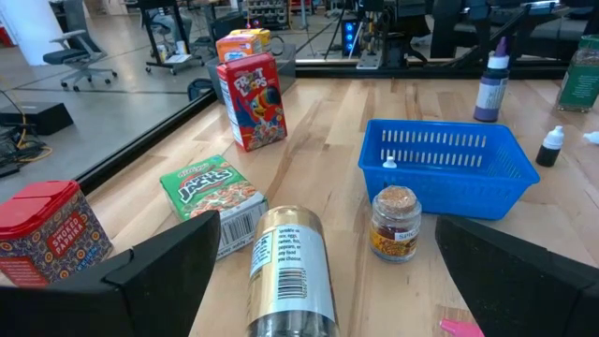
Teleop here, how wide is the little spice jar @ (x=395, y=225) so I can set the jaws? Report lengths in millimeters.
About 45 mm across.
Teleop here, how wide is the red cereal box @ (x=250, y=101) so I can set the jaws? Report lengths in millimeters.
About 90 mm across.
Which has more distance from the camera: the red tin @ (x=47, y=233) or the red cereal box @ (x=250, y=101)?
The red cereal box is the more distant one.
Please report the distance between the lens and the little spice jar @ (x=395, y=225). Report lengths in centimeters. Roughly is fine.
I'd say 28 cm.
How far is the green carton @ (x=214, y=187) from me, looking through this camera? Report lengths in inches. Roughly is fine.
14 in.
